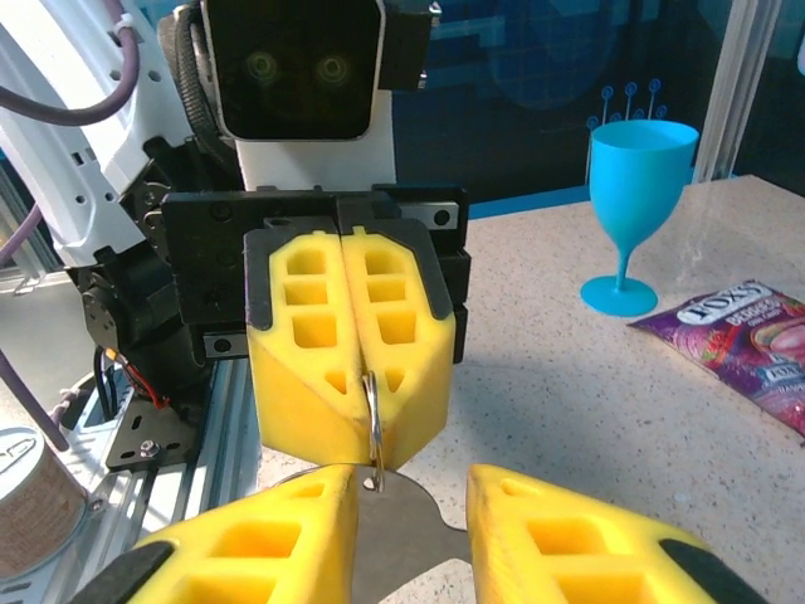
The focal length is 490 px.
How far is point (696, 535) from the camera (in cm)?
29.7
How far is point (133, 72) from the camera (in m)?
0.244
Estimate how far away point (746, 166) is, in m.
0.748
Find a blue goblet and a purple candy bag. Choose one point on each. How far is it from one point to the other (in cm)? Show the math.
Blue goblet: pixel (642, 157), depth ≈ 38.6 cm
Purple candy bag: pixel (742, 332), depth ≈ 39.7 cm
Offset across the image ≈ 16.4 cm
Depth offset = 39.7 − 38.6 = 1.1 cm
Total distance = √(offset across the image² + depth offset²) = √(16.4² + 1.1²) = 16.4 cm
